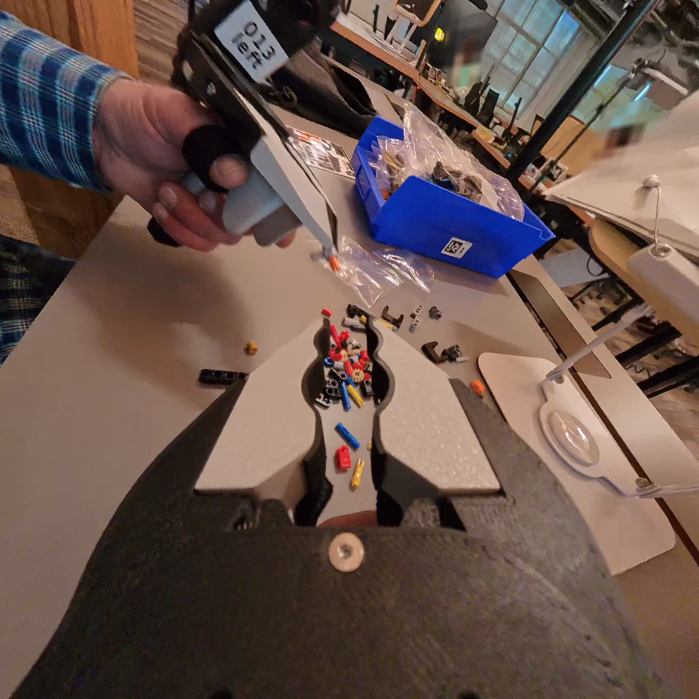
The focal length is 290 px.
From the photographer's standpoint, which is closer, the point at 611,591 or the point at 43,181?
the point at 611,591

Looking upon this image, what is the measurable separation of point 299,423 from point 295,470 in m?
0.014

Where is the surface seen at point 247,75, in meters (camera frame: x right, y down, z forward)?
(-0.074, -0.200, 0.214)

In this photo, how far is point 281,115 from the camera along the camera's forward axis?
1.991 ft

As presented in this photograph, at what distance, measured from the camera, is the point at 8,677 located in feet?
0.363

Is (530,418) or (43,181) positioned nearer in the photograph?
(530,418)

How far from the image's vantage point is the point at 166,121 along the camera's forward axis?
17.6 cm

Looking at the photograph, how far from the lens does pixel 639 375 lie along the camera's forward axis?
7.827ft

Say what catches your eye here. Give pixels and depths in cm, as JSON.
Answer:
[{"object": "blue bin", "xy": [447, 215], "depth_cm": 40.8}, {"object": "grey table", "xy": [133, 321], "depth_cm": 21.4}, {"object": "empty plastic bag", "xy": [379, 269], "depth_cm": 39.0}, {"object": "black beam", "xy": [222, 377], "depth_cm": 20.7}]

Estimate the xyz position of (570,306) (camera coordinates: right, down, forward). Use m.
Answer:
(0.457, -0.088, 0.606)

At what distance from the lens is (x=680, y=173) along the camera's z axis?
0.255 metres

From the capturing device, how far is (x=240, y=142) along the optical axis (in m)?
0.160

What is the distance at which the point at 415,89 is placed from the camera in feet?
14.804

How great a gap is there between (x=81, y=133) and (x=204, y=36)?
4.07 inches

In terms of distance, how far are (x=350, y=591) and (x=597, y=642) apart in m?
0.035

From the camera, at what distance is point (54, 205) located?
22.42 inches

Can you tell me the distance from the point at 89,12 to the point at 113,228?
41.8 centimetres

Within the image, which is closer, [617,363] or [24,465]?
[24,465]
